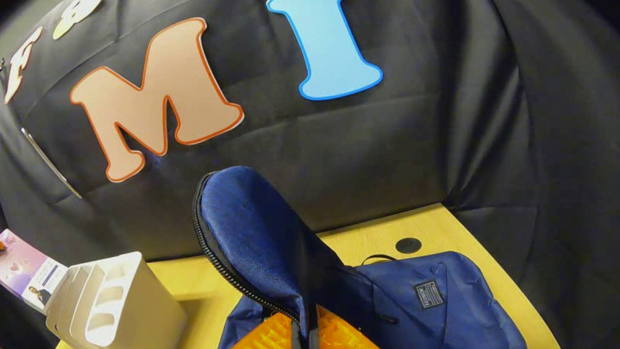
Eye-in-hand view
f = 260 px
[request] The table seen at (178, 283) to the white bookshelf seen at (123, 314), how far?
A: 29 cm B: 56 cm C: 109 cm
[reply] A
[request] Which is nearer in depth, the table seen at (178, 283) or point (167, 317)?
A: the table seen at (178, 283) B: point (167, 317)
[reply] B
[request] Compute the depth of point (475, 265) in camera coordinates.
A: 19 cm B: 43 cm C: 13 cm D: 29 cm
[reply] D
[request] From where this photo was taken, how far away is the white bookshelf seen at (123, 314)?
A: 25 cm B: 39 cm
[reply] A
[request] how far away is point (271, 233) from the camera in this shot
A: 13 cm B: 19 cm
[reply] A
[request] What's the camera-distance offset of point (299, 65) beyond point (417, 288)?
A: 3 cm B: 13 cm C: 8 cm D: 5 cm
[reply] B
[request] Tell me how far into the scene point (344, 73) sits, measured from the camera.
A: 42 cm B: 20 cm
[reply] A
